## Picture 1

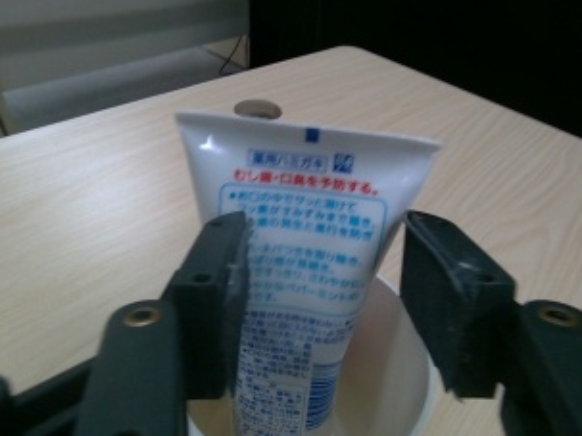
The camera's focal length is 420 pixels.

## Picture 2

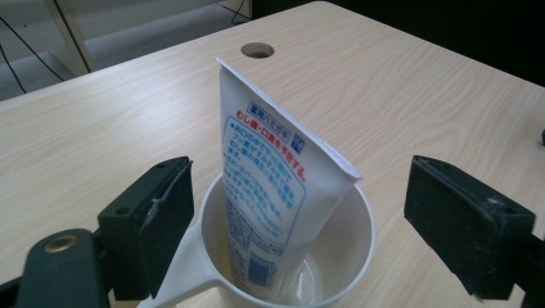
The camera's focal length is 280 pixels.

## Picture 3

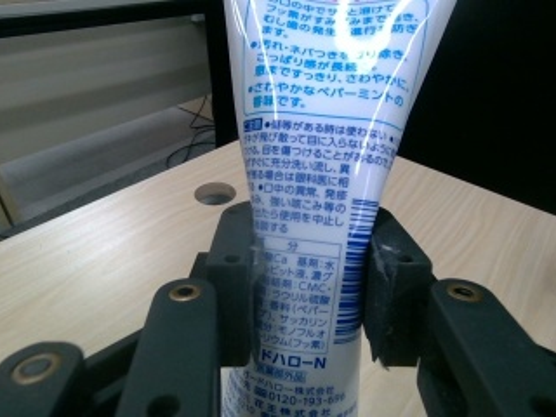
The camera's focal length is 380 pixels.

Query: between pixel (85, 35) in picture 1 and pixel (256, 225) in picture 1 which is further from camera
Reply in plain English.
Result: I'd go with pixel (85, 35) in picture 1.
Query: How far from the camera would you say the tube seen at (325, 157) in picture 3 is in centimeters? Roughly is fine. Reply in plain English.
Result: The depth is 8 cm.
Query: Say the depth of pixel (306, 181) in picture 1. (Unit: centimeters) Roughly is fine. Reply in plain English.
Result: Its depth is about 9 cm.
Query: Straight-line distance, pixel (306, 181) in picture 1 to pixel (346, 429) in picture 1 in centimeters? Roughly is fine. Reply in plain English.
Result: Estimated: 13 cm.
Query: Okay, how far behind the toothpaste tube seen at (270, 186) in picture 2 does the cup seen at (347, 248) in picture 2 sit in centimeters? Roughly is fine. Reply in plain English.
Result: The cup seen at (347, 248) in picture 2 is farther by 5 cm.
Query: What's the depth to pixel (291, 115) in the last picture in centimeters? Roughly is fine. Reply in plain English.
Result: Pixel (291, 115) in the last picture sits about 8 cm away.
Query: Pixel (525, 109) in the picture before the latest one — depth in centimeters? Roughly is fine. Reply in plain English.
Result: Roughly 35 cm.
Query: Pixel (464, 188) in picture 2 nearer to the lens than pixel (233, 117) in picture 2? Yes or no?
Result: yes
